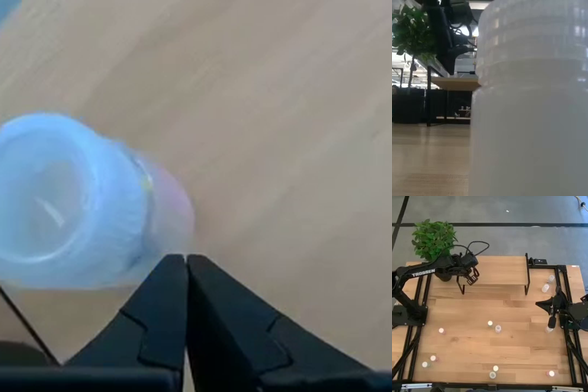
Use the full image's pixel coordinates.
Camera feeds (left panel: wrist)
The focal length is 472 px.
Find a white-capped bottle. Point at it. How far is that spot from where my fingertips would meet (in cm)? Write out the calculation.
Where the fingertips would meet: pixel (185, 281), depth ~ 11.0 cm
White-capped bottle: pixel (63, 205), depth ~ 10.1 cm
Forward = object depth - fingertip depth = 10.1 - 11.0 = -0.9 cm
Right of the fingertips ~ -2.7 cm
Down from the fingertips ~ -1.8 cm
Distance = sqrt(forward**2 + right**2 + down**2) = sqrt((-0.9)**2 + (-2.7)**2 + (-1.8)**2) = 3.4 cm
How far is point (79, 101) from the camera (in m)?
0.151
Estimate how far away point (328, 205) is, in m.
0.123
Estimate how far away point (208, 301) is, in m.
0.081
